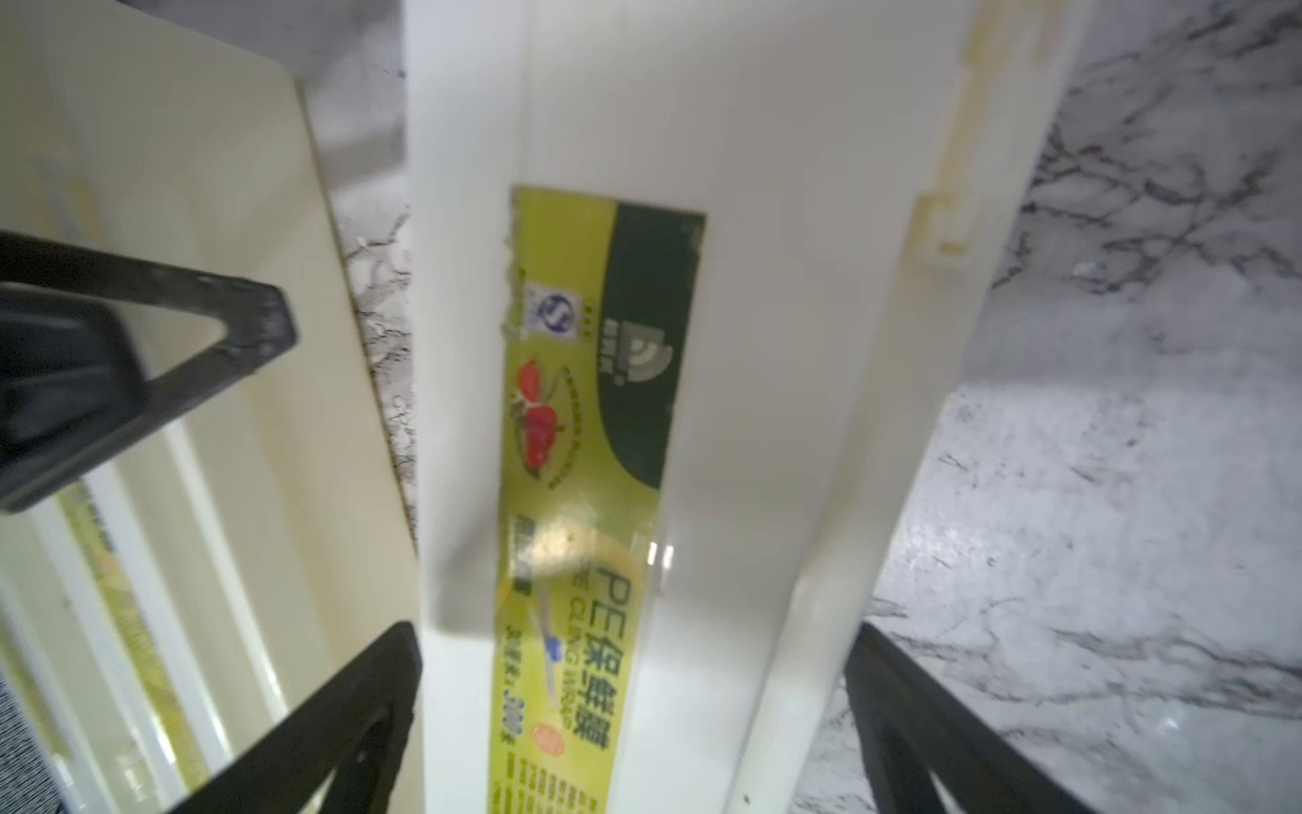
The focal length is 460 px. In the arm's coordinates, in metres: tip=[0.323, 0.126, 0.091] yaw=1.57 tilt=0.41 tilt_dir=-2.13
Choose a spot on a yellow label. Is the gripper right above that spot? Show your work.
Yellow label: at (603, 275)
Spot straight below the gripper: (638, 656)
Offset right in the image ≈ -0.001 m
Offset up in the image ≈ 0.072 m
Image right, in the arm's axes = (cos(yaw), sin(yaw)) = (cos(1.57), sin(1.57)) = (0.001, 1.000)
Image up, in the arm's axes = (-sin(yaw), cos(yaw)) = (-1.000, 0.001)
Move = offset right · image right + offset up · image up = -0.001 · (0.001, 1.000) + 0.072 · (-1.000, 0.001) = (-0.072, -0.001) m
New position = tip + move = (0.323, 0.126) + (-0.072, -0.001) = (0.251, 0.125) m
Length of the move = √((-0.072)² + (-0.001)²) = 0.072 m
Lined up (within 0.02 m)? 0.072 ≥ 0.02, so no
